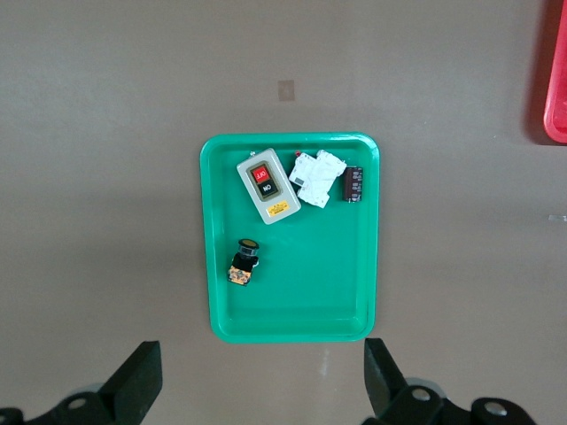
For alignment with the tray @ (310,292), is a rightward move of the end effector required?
yes
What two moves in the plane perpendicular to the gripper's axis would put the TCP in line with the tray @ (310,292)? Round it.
right: 5 centimetres and down: 10 centimetres
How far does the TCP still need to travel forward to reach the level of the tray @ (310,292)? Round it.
40 centimetres
